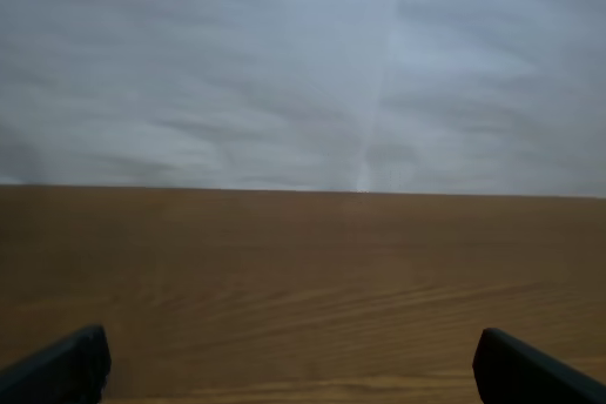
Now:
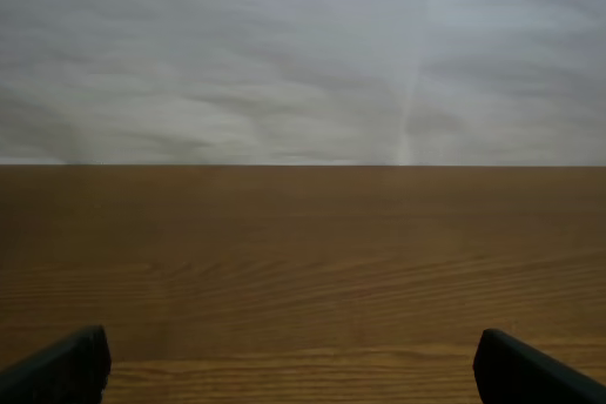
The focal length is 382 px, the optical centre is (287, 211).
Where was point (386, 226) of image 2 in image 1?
[343, 255]
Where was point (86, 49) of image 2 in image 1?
[48, 72]
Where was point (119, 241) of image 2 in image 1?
[77, 270]
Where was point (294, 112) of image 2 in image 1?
[258, 139]
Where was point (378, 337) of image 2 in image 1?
[330, 370]
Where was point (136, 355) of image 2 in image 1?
hidden
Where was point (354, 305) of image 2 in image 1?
[308, 338]
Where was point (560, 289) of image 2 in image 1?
[497, 319]
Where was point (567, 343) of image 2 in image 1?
hidden
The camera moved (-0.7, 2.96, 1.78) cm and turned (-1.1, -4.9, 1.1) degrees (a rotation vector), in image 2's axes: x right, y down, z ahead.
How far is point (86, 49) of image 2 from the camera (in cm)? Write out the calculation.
Same point in image 1: (48, 72)
Lens distortion: small
Without the rotation = (48, 72) rotated by (1.1, 4.9, -1.1) degrees = (87, 75)
Shift in y = 75 - 49 = 26 px
Pixels from centre = 75 - 211 = -136 px
Depth = (focal length * move down - pixels from centre * move ahead) / shift = (382 * 2.96 - (-136) * 1.78) / 26 = (1130.72 - (-242.08)) / 26 = 1372.8 / 26 = 52.8 cm
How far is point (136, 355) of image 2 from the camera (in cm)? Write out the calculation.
Same point in image 1: hidden, so can't triangulate
Depth by eye ~ 30.3 cm
